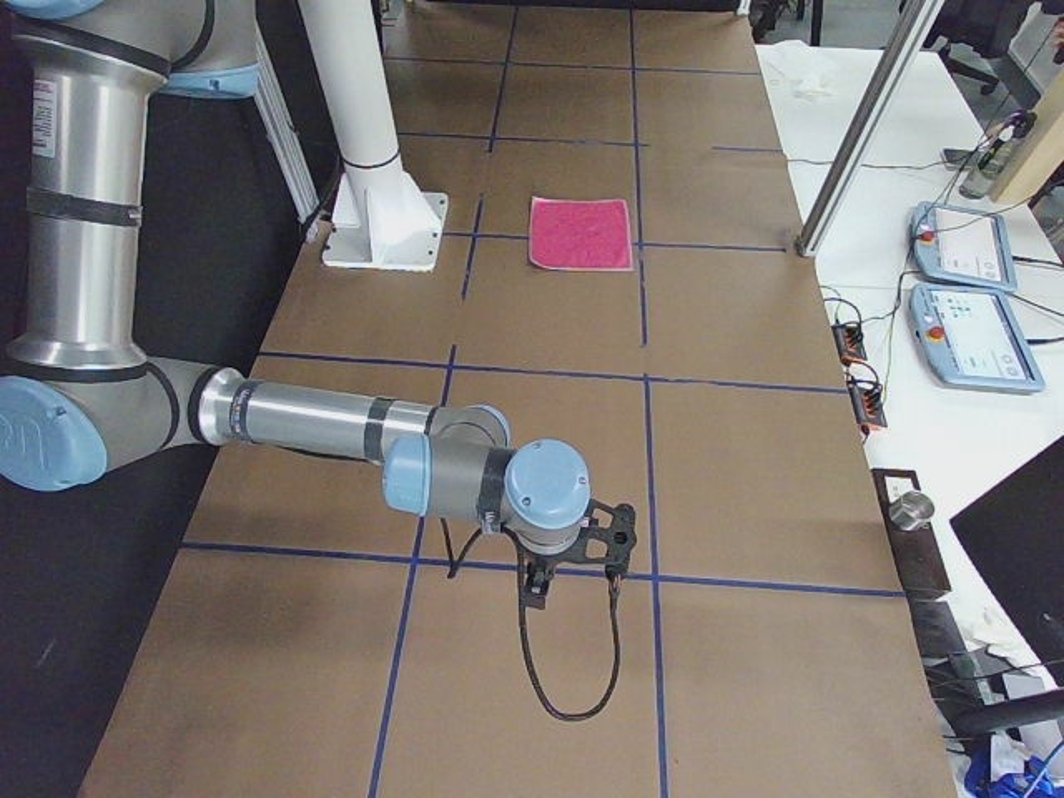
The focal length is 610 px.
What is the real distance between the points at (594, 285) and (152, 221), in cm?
85.5
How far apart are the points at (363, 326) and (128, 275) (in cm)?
71.0
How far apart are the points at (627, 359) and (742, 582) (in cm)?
48.1
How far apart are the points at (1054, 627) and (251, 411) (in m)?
1.115
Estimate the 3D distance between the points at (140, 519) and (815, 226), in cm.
147.3
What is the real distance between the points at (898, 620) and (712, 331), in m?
0.624
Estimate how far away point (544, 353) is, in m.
1.269
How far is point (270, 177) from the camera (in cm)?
141.8
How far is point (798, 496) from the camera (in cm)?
108.8
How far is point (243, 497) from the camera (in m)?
1.086
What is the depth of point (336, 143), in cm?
128.4
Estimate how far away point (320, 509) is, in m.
1.072
